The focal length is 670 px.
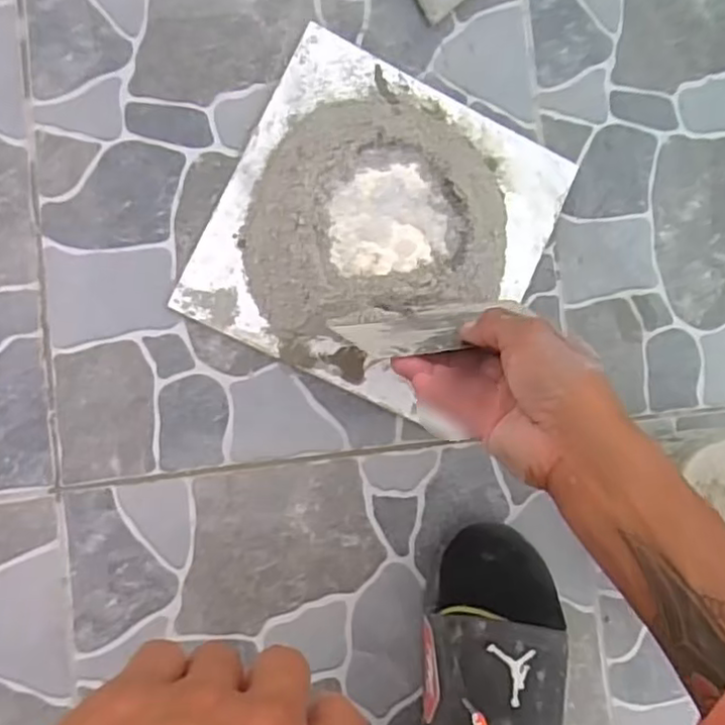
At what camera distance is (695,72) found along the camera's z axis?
0.58 meters

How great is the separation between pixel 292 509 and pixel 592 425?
25.4 cm

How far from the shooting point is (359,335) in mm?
434

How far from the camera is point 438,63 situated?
54.8 centimetres

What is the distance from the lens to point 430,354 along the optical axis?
0.41 m

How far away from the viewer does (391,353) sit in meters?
0.40

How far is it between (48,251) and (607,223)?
0.44 metres

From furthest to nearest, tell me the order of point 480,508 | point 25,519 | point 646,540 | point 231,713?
point 480,508 → point 25,519 → point 646,540 → point 231,713

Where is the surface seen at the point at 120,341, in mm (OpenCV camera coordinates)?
(-178, -15, 492)

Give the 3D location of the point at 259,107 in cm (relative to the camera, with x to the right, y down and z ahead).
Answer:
(-8.0, -19.8, 51.9)

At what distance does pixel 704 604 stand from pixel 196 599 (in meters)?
0.34

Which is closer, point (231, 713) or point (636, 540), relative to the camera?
point (231, 713)

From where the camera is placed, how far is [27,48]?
49.6cm

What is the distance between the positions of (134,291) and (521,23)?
1.265 feet

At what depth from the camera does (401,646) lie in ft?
1.68

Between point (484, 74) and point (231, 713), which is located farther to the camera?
point (484, 74)

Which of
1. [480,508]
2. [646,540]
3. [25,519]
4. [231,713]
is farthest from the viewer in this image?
[480,508]

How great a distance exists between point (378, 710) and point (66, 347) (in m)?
0.36

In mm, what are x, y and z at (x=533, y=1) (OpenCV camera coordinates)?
(144, -303, 561)

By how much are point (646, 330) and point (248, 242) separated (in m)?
0.34

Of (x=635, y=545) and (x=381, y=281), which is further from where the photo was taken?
(x=381, y=281)

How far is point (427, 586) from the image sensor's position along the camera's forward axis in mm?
518

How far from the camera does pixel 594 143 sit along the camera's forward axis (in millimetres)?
565
